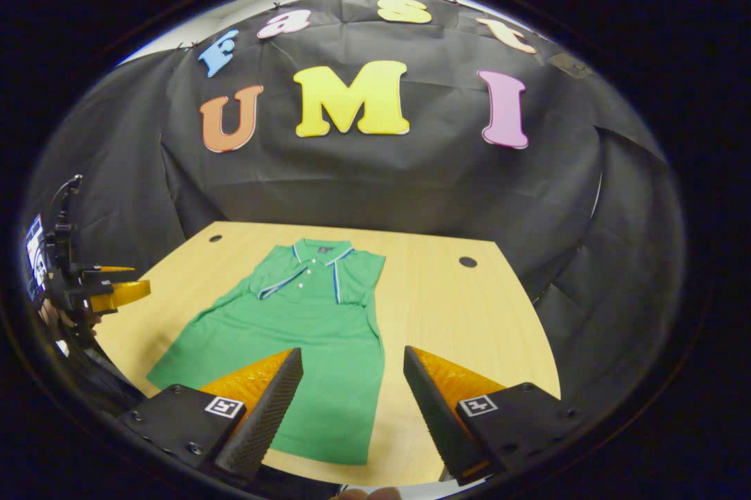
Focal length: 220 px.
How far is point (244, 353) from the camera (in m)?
0.32
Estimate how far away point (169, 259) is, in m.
0.58
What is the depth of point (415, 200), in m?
0.63
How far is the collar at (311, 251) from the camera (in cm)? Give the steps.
Physical span ≈ 15.5 cm
Endpoints: (292, 250), (348, 254)
Span in pixels = √((348 − 292)² + (254 − 250)²) = 56 px
Distance = focal length × physical span ÷ span in pixels = 220 × 15.5 ÷ 56 = 60.9 cm
